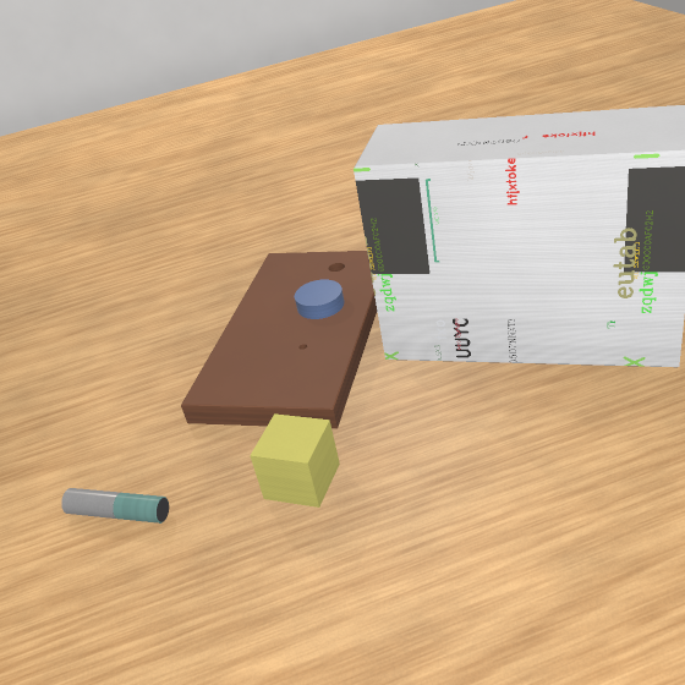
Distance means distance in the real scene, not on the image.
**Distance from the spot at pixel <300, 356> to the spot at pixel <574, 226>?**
136 millimeters

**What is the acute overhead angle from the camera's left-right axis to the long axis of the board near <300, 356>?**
77 degrees

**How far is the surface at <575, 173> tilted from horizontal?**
90 degrees

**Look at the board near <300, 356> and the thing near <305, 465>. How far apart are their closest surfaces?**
18 millimeters

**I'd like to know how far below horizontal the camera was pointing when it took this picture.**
35 degrees

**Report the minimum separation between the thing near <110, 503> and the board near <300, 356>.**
50 millimeters

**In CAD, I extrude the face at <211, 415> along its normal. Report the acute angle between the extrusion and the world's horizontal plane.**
0 degrees

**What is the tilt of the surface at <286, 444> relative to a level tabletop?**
0 degrees

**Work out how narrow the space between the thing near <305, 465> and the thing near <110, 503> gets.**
38 millimeters

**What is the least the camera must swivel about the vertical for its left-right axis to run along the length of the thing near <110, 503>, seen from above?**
15 degrees

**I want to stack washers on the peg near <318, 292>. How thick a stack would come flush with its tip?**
8 millimeters

